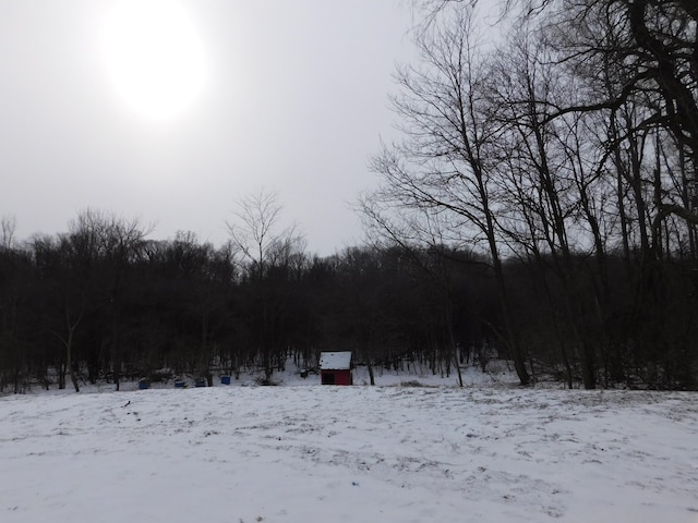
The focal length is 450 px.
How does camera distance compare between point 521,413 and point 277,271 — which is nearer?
point 521,413

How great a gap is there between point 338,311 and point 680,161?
3290cm

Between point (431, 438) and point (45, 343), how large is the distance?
3971 centimetres

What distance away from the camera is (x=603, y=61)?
21.8ft

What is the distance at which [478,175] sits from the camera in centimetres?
1338

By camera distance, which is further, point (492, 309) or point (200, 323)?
point (492, 309)

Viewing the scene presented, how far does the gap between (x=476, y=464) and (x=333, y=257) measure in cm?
6995

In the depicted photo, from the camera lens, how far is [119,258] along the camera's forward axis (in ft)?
128

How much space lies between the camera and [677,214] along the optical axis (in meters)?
7.85

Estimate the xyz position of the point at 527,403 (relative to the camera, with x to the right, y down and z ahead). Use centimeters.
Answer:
(315, 252, 795)

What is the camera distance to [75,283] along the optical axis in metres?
35.9

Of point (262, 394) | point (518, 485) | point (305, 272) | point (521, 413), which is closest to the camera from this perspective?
point (518, 485)

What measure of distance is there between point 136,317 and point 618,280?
38070 millimetres

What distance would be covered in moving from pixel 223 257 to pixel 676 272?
172ft

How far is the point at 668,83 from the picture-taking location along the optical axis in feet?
21.6

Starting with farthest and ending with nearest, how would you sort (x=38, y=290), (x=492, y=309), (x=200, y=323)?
(x=492, y=309)
(x=200, y=323)
(x=38, y=290)

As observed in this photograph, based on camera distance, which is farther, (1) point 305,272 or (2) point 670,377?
(1) point 305,272

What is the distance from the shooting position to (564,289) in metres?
13.0

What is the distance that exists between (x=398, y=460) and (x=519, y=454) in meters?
1.35

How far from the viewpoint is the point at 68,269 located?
38.2 metres

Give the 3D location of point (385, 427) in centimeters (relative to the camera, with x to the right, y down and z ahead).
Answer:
(54, 246, 664)

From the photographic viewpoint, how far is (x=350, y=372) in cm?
3038

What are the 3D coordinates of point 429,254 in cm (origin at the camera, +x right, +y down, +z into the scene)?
(296, -26, 1661)
